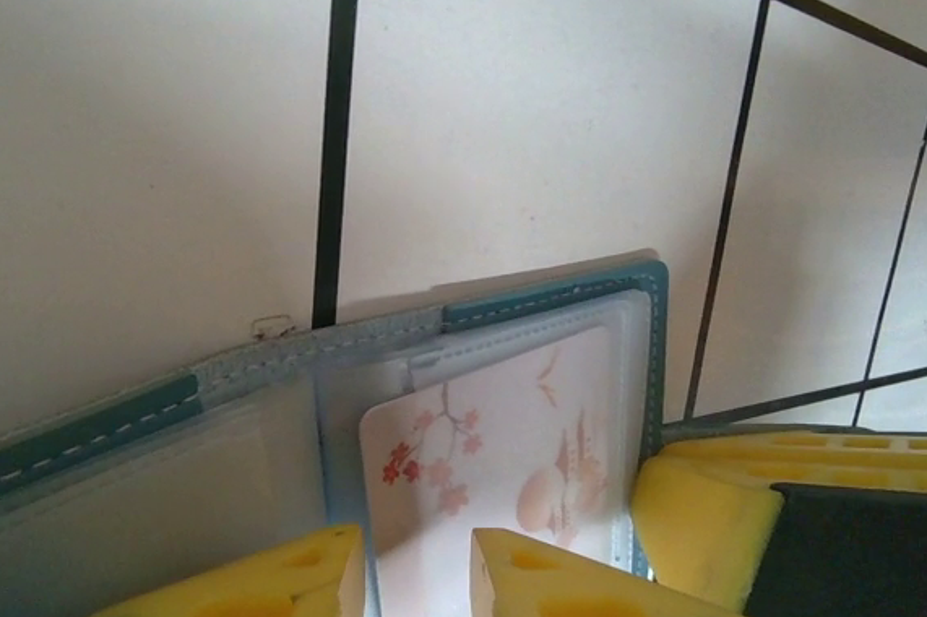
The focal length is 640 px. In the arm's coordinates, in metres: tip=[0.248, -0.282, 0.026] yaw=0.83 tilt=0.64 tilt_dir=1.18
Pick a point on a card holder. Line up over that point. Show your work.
Card holder: pixel (541, 307)
Going straight down, the gripper lands at: (391, 535)
Error right in the picture ≈ 0.038 m
Error up in the picture ≈ 0.029 m
Picture right, in the arm's axes = (cos(yaw), sin(yaw)) = (cos(0.83), sin(0.83)) = (0.675, 0.738)
Picture up, in the arm's axes = (-sin(yaw), cos(yaw)) = (-0.738, 0.675)
Move = error right · picture right + error up · picture up = 0.038 · (0.675, 0.738) + 0.029 · (-0.738, 0.675) = (0.004, 0.048) m
Target = tip + move = (0.248, -0.282) + (0.004, 0.048) = (0.252, -0.234) m
Length of the move = √(0.004² + 0.048²) = 0.048 m
Lined up already (within 0.02 m)? 0.048 ≥ 0.02, so no
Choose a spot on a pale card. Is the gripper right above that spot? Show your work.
Pale card: pixel (500, 460)
Going straight down, the gripper lands at: (391, 535)
Error right in the picture ≈ 0.023 m
Error up in the picture ≈ 0.006 m
Picture right, in the arm's axes = (cos(yaw), sin(yaw)) = (cos(0.83), sin(0.83)) = (0.675, 0.738)
Picture up, in the arm's axes = (-sin(yaw), cos(yaw)) = (-0.738, 0.675)
Move = error right · picture right + error up · picture up = 0.023 · (0.675, 0.738) + 0.006 · (-0.738, 0.675) = (0.011, 0.021) m
Target = tip + move = (0.248, -0.282) + (0.011, 0.021) = (0.259, -0.261) m
Length of the move = √(0.011² + 0.021²) = 0.024 m
Lined up (within 0.02 m)? 0.024 ≥ 0.02, so no
